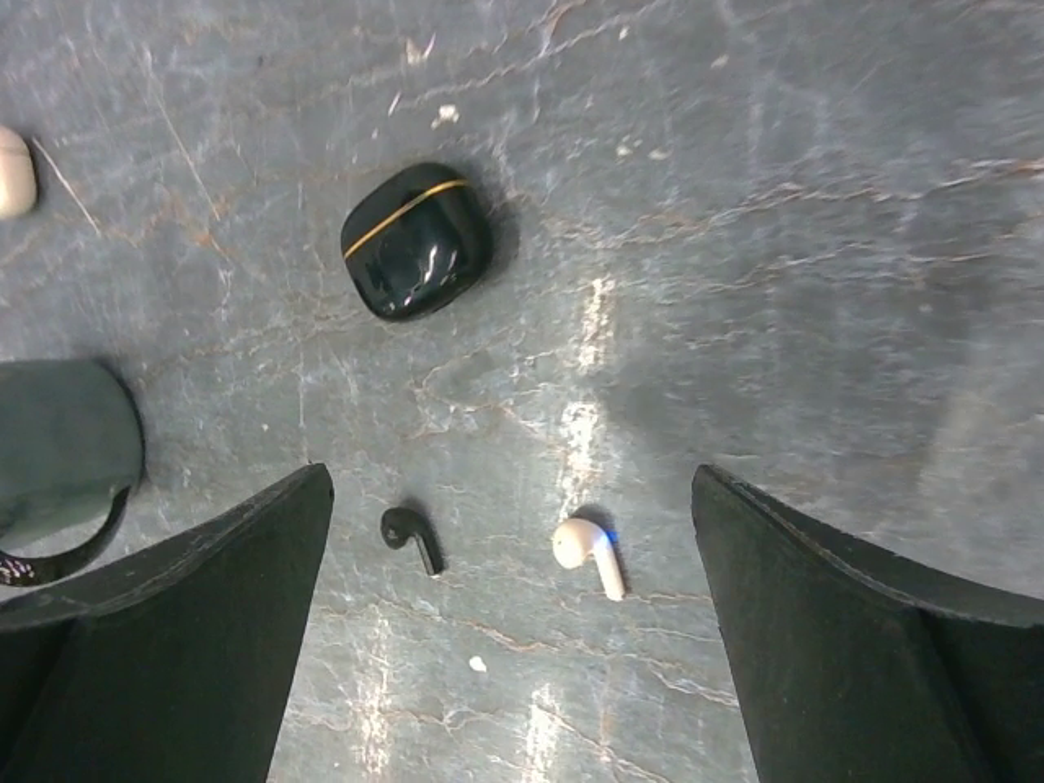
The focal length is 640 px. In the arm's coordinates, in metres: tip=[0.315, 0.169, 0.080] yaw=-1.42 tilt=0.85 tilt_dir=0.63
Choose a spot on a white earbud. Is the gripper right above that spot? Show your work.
White earbud: at (578, 539)
Where the gripper would land: (608, 432)
Error right in the image ≈ -0.007 m
Error up in the image ≈ -0.034 m
Image right, in the arm's axes = (cos(yaw), sin(yaw)) = (cos(-1.42), sin(-1.42)) = (0.150, -0.989)
Image up, in the arm's axes = (-sin(yaw), cos(yaw)) = (0.989, 0.150)
Move = error right * image right + error up * image up = -0.007 * (0.150, -0.989) + (-0.034) * (0.989, 0.150) = (-0.035, 0.002) m
Target = tip + move = (0.315, 0.169) + (-0.035, 0.002) = (0.280, 0.171) m
Distance to move = sqrt((-0.035)^2 + 0.002^2) = 0.035 m
Lined up (within 0.02 m)? 0.035 >= 0.02, so no
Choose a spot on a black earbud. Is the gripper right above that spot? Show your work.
Black earbud: at (400, 522)
Where the gripper would land: (608, 432)
Error right in the image ≈ -0.080 m
Error up in the image ≈ -0.040 m
Image right, in the arm's axes = (cos(yaw), sin(yaw)) = (cos(-1.42), sin(-1.42)) = (0.150, -0.989)
Image up, in the arm's axes = (-sin(yaw), cos(yaw)) = (0.989, 0.150)
Move = error right * image right + error up * image up = -0.080 * (0.150, -0.989) + (-0.040) * (0.989, 0.150) = (-0.052, 0.073) m
Target = tip + move = (0.315, 0.169) + (-0.052, 0.073) = (0.263, 0.242) m
Distance to move = sqrt((-0.052)^2 + 0.073^2) = 0.090 m
Lined up (within 0.02 m)? 0.090 >= 0.02, so no
